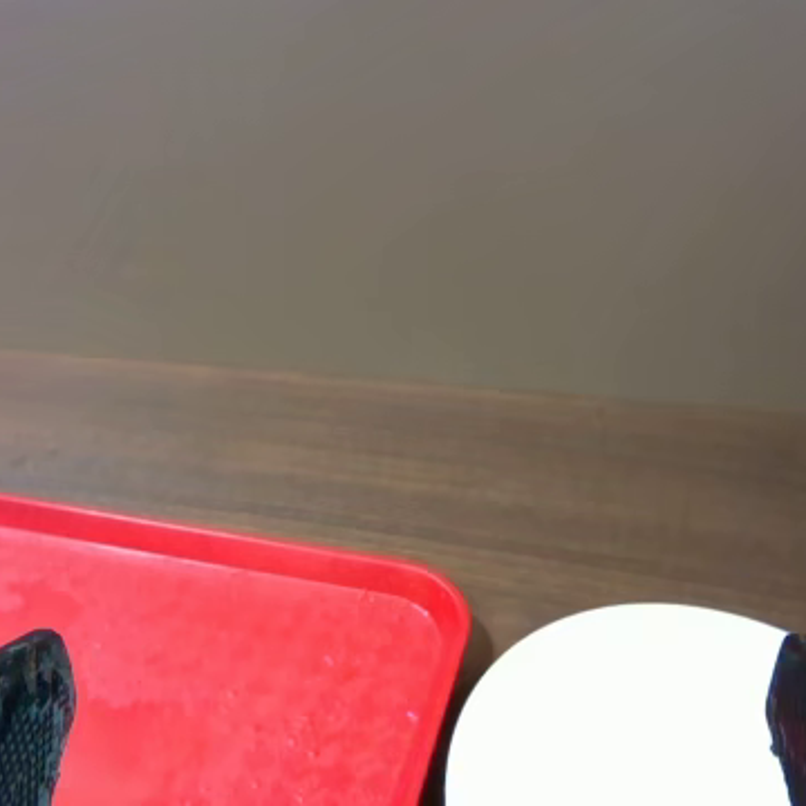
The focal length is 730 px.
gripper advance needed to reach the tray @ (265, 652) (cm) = 20
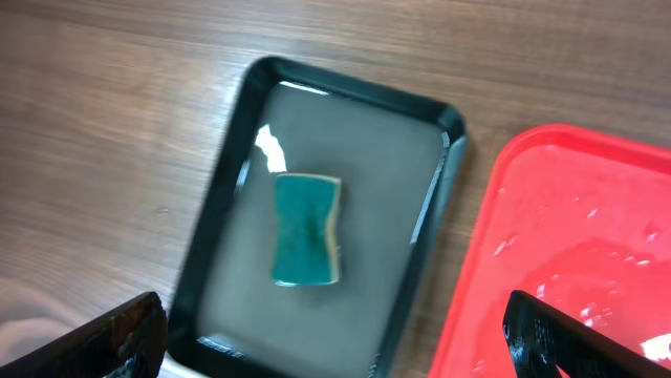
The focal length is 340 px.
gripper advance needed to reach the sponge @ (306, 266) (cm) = 15
